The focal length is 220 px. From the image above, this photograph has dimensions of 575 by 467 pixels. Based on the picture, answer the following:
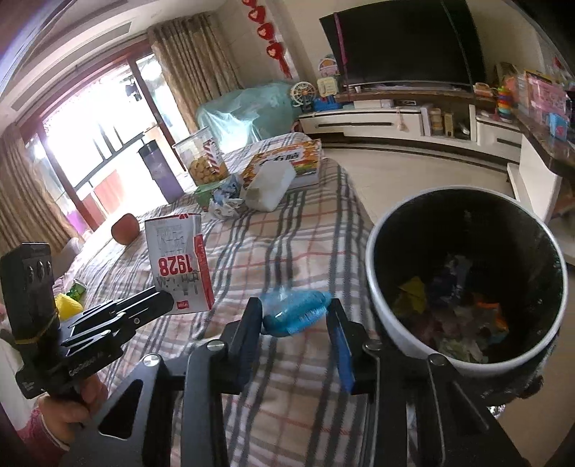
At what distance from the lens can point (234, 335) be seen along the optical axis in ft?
0.275

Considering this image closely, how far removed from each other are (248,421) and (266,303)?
10.7cm

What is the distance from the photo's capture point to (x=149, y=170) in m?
0.504

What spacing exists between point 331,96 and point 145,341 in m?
2.033

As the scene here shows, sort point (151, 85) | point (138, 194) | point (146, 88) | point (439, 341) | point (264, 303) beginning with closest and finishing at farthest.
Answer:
point (264, 303) < point (439, 341) < point (146, 88) < point (151, 85) < point (138, 194)

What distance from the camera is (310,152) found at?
39.8 centimetres

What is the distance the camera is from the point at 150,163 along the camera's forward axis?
0.493 meters

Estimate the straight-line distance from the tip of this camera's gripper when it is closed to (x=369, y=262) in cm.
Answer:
7.6

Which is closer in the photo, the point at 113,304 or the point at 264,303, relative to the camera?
the point at 264,303

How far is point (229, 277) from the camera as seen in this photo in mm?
252

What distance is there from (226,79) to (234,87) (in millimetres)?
168

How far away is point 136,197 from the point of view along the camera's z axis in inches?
117.20

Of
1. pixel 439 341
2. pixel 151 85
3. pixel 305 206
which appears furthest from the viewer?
pixel 151 85

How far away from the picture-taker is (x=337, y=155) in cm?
167.4

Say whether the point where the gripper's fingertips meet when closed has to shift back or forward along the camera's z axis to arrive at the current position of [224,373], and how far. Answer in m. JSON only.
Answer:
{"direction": "back", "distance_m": 0.063}

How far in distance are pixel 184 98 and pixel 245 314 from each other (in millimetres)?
2707

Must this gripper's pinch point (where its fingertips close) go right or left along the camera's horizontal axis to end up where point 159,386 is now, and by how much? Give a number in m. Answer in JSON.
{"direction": "left", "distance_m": 0.046}

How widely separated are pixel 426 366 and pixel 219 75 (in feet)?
10.111

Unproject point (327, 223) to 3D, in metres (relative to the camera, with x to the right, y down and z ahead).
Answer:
(0.040, -0.025, 0.249)

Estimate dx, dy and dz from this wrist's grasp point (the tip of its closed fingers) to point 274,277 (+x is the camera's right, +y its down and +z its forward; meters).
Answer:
(-0.020, -0.004, 0.100)

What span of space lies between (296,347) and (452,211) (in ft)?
0.713

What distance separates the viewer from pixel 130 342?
227mm

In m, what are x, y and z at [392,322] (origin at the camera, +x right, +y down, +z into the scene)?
(0.064, 0.049, 0.125)

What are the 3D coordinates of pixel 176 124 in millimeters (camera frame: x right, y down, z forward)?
(-1381, -1461, 2095)

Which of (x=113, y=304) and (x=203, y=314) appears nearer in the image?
(x=113, y=304)

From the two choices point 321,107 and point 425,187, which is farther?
point 321,107

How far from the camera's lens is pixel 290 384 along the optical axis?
14.1 centimetres
